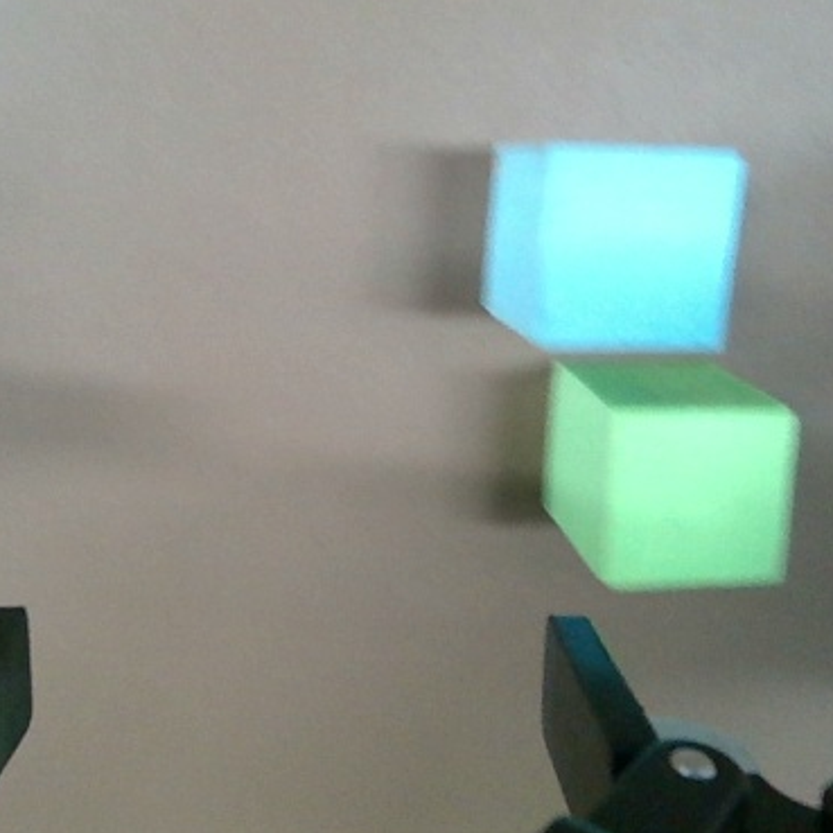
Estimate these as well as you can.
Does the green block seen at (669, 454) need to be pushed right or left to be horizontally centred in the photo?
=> left
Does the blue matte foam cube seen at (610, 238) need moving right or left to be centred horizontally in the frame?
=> left
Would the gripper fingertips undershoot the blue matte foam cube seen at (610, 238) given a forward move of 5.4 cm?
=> yes
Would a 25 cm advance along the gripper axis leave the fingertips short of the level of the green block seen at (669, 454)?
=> no
